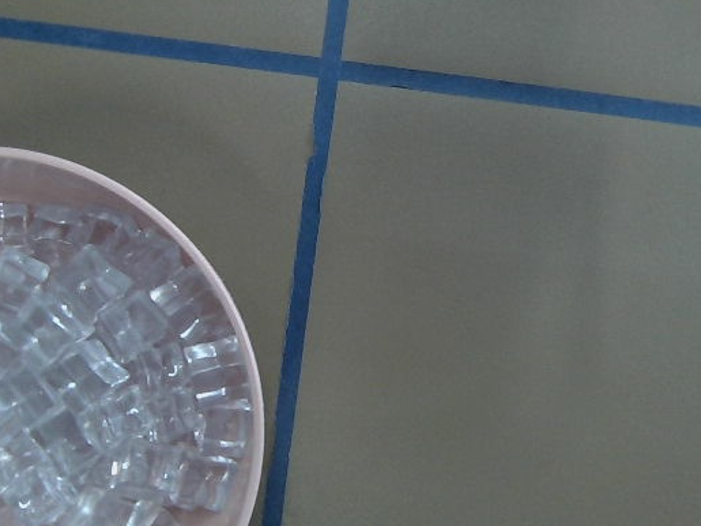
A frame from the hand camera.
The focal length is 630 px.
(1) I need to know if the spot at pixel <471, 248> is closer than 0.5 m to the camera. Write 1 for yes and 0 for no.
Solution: 1
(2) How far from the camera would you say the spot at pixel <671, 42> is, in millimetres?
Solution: 315 mm
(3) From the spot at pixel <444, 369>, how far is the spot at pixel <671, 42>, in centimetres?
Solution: 20.1 cm
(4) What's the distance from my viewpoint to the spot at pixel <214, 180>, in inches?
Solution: 12.6 in
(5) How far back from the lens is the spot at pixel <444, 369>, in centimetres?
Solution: 31.7 cm
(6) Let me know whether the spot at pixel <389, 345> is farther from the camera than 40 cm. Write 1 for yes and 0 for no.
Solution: 0
